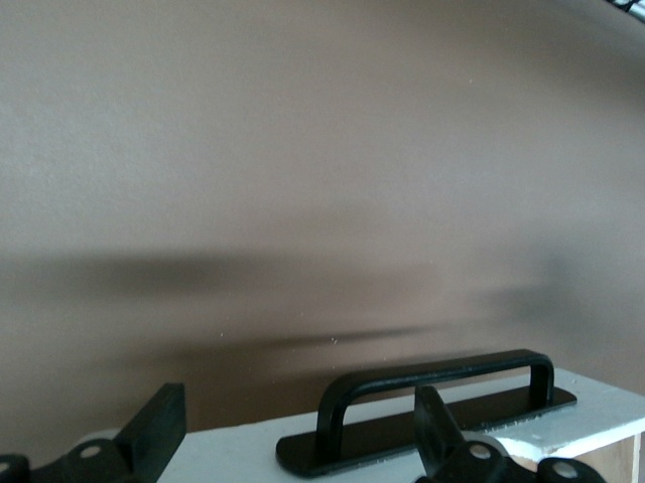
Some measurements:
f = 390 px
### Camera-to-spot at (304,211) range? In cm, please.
Roughly 32.0 centimeters from the viewpoint.

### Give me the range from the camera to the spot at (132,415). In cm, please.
27.5 centimeters or so.

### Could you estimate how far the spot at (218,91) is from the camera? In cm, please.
Approximately 27.7 centimeters.

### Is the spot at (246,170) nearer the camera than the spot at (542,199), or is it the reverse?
It's the spot at (246,170).

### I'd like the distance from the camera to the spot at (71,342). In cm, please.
The depth is 25.1 centimeters.

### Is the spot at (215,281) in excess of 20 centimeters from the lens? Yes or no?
Yes.

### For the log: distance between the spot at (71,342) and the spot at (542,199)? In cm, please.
It comes to 49.4 centimeters.

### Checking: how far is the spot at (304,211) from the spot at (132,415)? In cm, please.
Looks like 19.6 centimeters.

